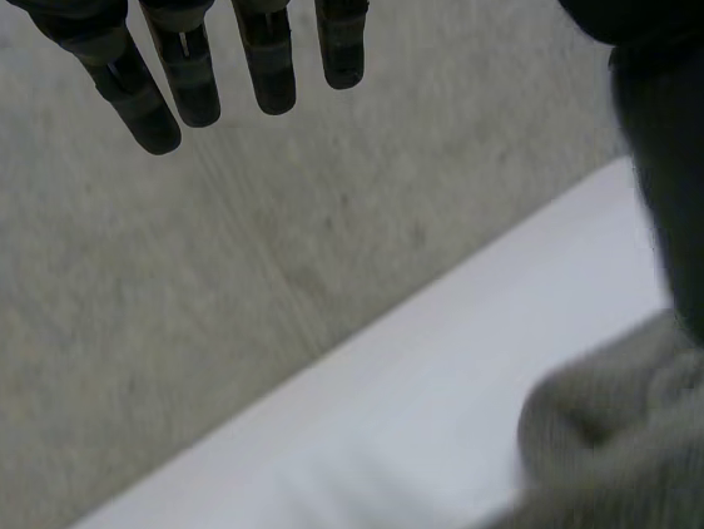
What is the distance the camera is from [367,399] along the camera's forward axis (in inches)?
18.94

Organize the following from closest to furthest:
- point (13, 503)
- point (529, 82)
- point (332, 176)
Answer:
point (13, 503)
point (332, 176)
point (529, 82)

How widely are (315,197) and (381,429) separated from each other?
1.105ft

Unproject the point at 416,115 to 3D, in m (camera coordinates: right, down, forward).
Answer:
(0.094, -0.216, 0.718)

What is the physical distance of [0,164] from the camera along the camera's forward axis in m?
0.517

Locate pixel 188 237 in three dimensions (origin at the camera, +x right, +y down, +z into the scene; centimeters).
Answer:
(-19.6, -3.2, 59.0)

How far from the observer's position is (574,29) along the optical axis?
848 millimetres

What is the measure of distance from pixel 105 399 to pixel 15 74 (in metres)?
0.364

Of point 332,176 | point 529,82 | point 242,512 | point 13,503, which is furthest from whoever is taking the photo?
point 529,82

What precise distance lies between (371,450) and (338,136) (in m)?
0.426

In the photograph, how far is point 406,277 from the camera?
0.706 m

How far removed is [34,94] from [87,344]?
10.87 inches

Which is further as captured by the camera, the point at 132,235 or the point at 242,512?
the point at 132,235

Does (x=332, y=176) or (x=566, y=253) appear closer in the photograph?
(x=566, y=253)

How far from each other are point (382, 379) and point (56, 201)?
0.402 meters

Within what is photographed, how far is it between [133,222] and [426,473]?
0.425 meters

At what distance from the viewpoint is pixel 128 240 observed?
0.563m

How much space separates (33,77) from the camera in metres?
0.529

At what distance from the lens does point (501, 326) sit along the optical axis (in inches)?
19.02

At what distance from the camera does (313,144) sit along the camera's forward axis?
654 millimetres

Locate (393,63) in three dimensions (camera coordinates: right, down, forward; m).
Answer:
(0.060, -0.288, 0.705)

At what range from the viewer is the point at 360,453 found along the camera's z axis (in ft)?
1.312
